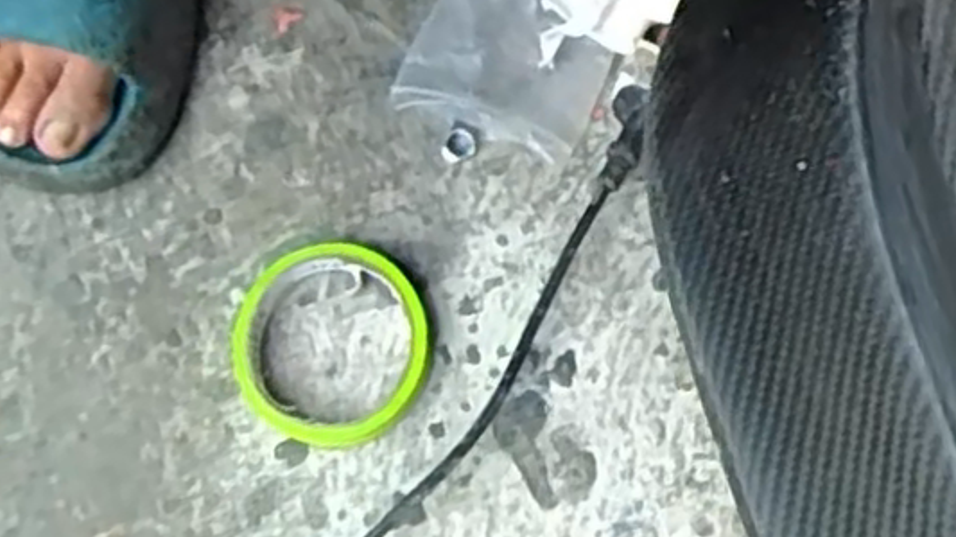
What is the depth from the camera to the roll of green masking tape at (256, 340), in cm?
53.1
